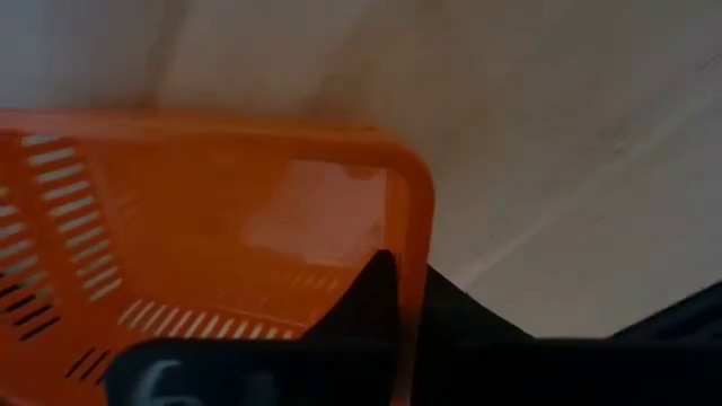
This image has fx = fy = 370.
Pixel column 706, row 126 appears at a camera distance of 105mm.
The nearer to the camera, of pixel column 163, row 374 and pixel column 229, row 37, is pixel column 163, row 374.
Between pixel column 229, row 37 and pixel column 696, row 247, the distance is 171mm.
